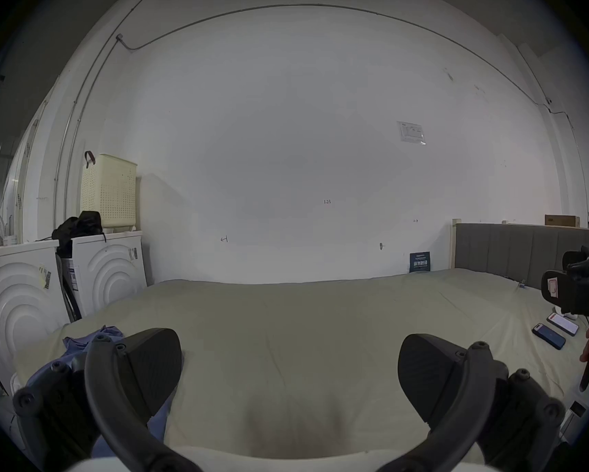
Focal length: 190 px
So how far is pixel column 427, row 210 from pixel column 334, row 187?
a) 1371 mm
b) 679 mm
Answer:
b)
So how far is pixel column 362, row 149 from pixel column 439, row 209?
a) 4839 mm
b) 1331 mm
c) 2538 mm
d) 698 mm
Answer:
d)
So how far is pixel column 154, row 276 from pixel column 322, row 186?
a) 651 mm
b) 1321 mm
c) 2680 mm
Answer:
b)
